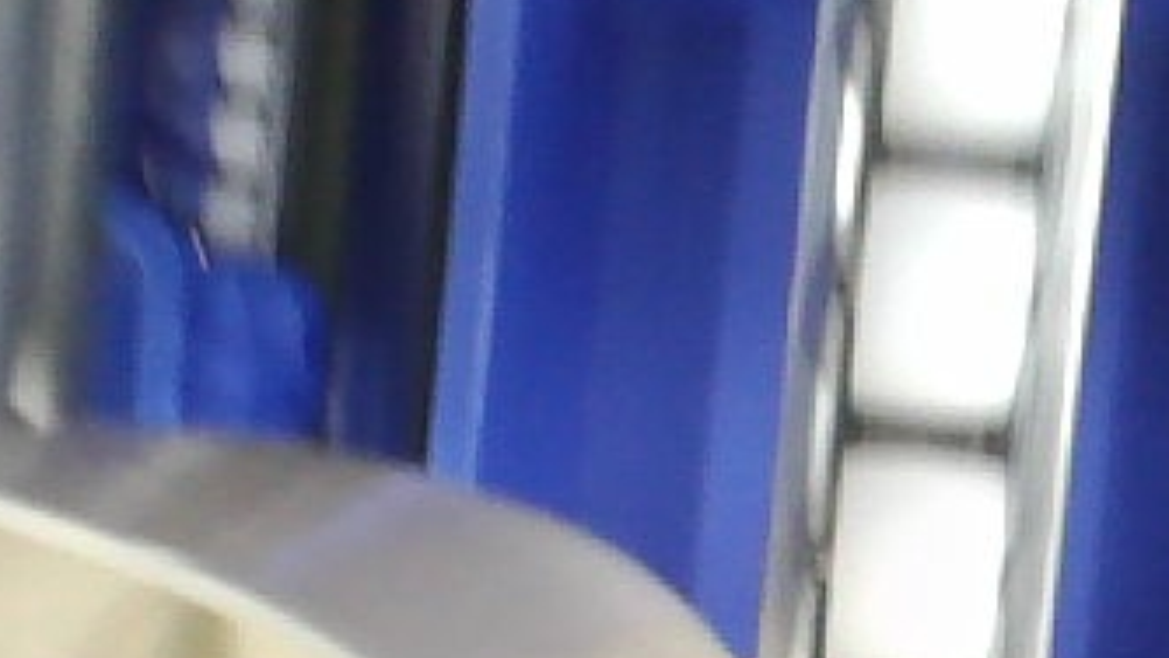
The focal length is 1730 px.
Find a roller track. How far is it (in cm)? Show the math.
Location: (932, 558)
Endpoints: (776, 574), (1051, 601)
Apparent size = sqrt((1051 - 776)^2 + (601 - 574)^2) = 276 px
Actual size: about 3.7 cm
Distance from the camera = focal length * actual size / apparent size = 1730 * 3.7 / 276 = 23.2 cm
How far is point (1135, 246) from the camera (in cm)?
73.0
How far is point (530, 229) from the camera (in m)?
0.679
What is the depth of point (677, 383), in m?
0.746
